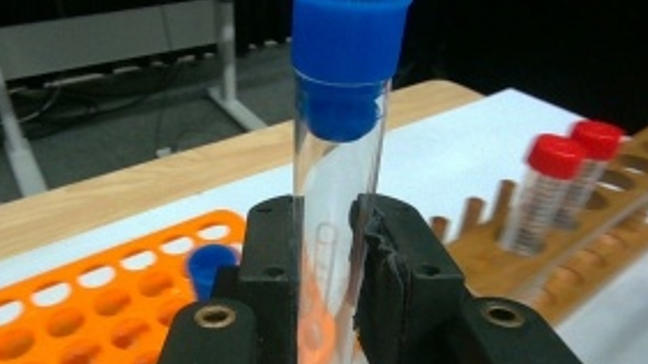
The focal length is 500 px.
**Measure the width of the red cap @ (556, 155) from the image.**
1.7 cm.

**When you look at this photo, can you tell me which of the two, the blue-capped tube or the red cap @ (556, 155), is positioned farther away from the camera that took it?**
The red cap.

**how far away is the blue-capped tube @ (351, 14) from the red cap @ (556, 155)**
17.6 cm.

